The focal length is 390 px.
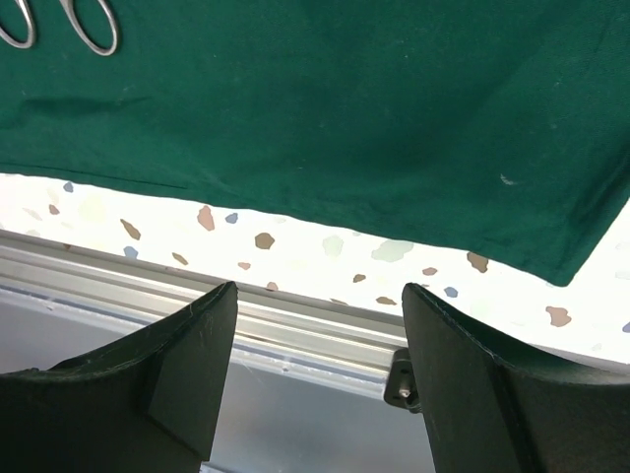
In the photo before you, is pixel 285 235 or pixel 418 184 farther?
pixel 285 235

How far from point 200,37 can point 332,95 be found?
6.3 centimetres

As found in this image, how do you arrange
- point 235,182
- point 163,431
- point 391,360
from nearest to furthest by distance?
point 163,431 → point 235,182 → point 391,360

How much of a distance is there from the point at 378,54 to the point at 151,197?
0.169m

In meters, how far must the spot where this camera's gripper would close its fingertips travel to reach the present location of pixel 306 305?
0.133

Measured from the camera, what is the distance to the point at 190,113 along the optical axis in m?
0.192

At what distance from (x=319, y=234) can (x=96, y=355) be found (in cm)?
16.0

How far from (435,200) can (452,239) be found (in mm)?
25

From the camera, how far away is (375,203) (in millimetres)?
199

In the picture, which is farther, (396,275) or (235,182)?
(396,275)

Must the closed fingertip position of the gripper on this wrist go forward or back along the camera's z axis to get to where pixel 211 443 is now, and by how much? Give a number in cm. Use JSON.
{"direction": "back", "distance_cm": 3.4}

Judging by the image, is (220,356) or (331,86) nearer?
(220,356)

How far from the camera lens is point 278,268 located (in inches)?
10.24

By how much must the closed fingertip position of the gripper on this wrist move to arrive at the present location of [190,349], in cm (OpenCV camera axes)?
(-3.2, 0.9, -5.3)

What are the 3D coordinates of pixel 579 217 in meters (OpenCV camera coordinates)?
(0.112, -0.011, 0.168)

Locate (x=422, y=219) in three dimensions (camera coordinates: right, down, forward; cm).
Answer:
(5.1, -1.2, 19.7)

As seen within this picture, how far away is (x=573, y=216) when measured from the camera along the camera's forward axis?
170 mm

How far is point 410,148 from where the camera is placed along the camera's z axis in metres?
0.175

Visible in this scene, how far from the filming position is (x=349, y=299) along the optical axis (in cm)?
26.1

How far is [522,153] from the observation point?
16.2 cm

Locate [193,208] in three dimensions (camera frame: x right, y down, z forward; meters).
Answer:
(-0.082, -0.022, 0.244)

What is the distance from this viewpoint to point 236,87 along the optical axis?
178 millimetres

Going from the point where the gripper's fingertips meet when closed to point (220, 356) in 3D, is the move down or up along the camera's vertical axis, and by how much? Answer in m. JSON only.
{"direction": "down", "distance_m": 0.019}

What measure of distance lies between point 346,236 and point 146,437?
166 mm

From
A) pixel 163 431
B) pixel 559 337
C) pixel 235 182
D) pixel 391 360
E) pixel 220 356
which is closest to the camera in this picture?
pixel 163 431

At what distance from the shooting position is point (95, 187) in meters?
0.255

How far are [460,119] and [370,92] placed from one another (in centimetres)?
3.9
